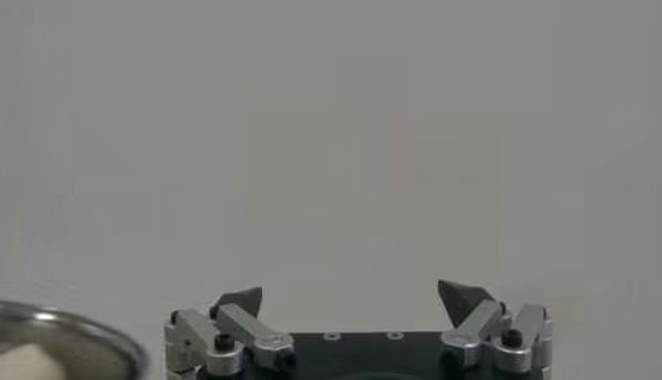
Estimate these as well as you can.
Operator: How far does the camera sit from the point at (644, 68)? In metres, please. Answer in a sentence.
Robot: The distance from the camera to the point at (644, 68) comes out to 0.576 meters.
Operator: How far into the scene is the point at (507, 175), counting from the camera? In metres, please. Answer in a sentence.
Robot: The camera sees the point at (507, 175) at a depth of 0.604 meters.
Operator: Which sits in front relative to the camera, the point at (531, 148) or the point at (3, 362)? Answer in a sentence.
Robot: Between the point at (531, 148) and the point at (3, 362), the one that comes first in depth is the point at (3, 362).
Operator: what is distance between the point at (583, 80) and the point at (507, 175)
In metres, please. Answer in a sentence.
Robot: The distance of the point at (583, 80) from the point at (507, 175) is about 0.159 meters.
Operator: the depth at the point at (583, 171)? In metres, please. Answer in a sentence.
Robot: The range from the camera to the point at (583, 171) is 0.601 meters.
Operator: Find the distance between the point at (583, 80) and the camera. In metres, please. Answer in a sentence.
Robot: The distance from the camera to the point at (583, 80) comes out to 0.580 meters.
